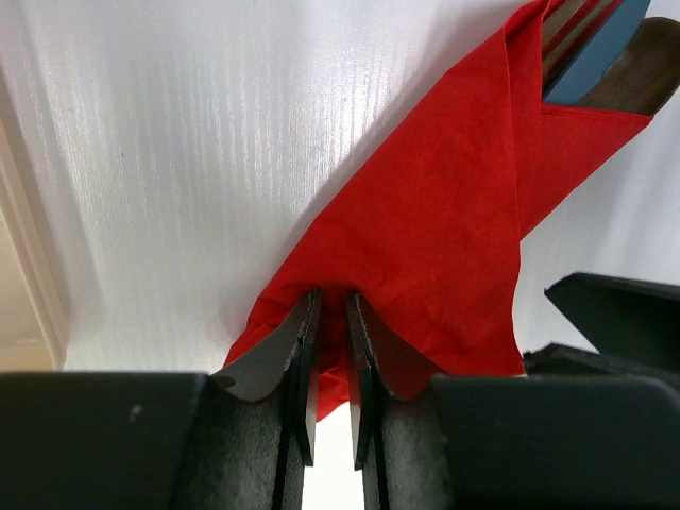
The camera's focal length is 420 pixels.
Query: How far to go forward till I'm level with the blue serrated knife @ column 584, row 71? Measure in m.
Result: 0.056 metres
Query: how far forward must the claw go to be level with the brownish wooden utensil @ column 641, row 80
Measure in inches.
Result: 2.2 inches
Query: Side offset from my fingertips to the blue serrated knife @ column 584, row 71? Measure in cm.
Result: Right by 8.7 centimetres
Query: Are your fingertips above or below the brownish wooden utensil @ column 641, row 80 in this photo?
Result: Below
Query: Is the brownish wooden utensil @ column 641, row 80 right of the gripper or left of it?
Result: Right
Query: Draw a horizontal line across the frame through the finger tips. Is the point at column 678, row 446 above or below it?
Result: Below
